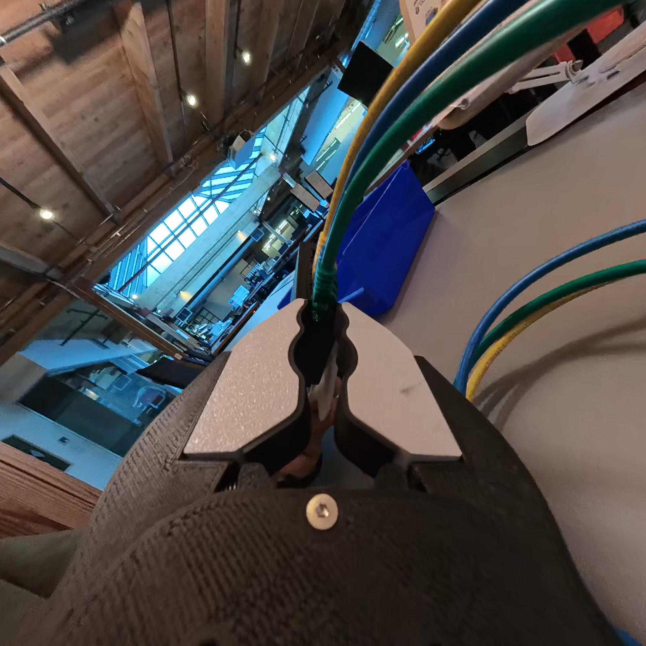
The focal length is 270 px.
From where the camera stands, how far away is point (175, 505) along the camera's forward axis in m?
0.054

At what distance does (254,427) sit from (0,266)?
5385mm

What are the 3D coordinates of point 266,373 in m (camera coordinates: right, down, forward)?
(-0.018, 0.016, 0.086)

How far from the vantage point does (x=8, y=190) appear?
295.1 cm

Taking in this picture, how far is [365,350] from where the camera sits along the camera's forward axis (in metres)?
0.096

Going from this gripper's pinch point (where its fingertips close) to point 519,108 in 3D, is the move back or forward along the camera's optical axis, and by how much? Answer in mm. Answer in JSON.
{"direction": "forward", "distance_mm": 506}

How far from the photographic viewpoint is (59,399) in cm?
441.1

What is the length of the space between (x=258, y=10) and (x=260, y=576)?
6.206 m

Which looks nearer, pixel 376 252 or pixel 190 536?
pixel 190 536

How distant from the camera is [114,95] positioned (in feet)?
10.413

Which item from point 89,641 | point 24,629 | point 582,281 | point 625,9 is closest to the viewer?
point 89,641

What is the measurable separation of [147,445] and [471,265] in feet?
1.039

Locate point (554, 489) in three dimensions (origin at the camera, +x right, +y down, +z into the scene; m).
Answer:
(0.103, 0.074, 0.121)

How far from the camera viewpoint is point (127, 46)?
2837mm

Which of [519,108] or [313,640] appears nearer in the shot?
[313,640]

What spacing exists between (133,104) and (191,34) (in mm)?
1154

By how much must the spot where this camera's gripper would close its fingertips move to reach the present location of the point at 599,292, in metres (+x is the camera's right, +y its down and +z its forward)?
(0.168, -0.011, 0.020)

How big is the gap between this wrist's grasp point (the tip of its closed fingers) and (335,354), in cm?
5.6

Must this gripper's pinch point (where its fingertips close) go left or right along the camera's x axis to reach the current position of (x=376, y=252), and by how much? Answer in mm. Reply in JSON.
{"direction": "right", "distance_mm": 73}

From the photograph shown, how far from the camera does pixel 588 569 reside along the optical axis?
9.9 cm

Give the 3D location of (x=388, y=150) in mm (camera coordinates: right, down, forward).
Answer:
(18, -48, 76)

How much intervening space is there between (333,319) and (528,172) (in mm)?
363

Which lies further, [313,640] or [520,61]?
[520,61]

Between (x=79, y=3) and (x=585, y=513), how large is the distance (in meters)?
3.500

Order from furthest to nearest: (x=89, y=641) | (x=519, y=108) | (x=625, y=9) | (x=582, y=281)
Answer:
1. (x=625, y=9)
2. (x=519, y=108)
3. (x=582, y=281)
4. (x=89, y=641)

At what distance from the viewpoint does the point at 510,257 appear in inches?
9.90

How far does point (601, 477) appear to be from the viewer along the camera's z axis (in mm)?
112
